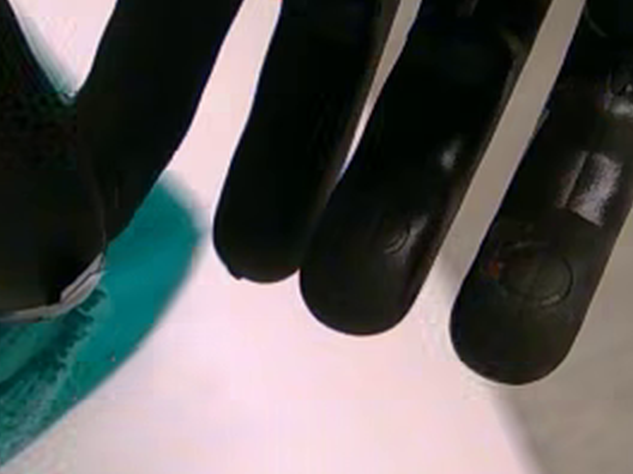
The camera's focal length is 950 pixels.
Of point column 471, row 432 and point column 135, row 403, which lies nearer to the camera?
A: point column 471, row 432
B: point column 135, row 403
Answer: B: point column 135, row 403
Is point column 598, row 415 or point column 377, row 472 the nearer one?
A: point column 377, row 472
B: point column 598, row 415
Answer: A: point column 377, row 472
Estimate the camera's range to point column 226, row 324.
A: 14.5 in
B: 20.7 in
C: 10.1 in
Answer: B: 20.7 in
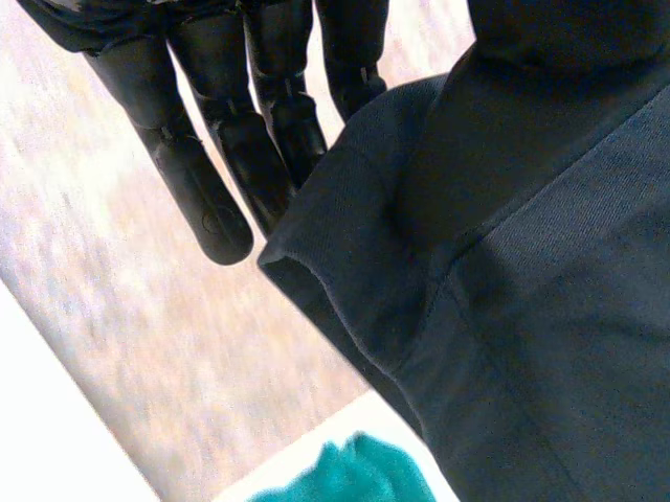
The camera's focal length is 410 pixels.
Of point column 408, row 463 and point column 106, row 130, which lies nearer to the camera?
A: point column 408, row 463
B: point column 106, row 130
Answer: A: point column 408, row 463
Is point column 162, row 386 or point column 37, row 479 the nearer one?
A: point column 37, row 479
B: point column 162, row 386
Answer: A: point column 37, row 479
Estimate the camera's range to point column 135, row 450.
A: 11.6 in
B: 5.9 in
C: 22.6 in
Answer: C: 22.6 in
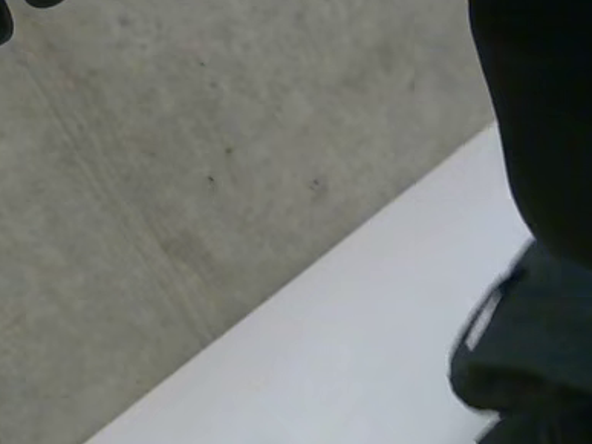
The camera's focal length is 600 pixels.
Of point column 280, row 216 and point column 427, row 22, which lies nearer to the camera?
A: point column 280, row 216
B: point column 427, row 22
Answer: A: point column 280, row 216
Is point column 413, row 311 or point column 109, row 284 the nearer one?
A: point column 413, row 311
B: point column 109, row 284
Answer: A: point column 413, row 311
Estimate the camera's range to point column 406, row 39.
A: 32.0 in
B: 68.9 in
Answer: A: 32.0 in
